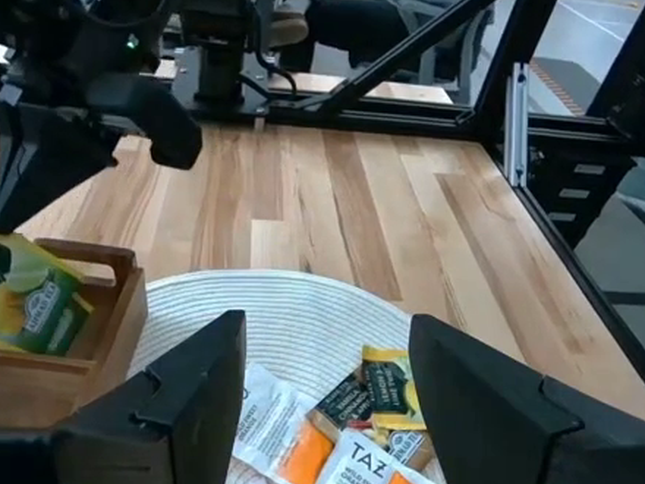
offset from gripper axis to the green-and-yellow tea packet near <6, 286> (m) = left: 0.181 / down: 0.057
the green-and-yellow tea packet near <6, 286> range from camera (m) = 0.277
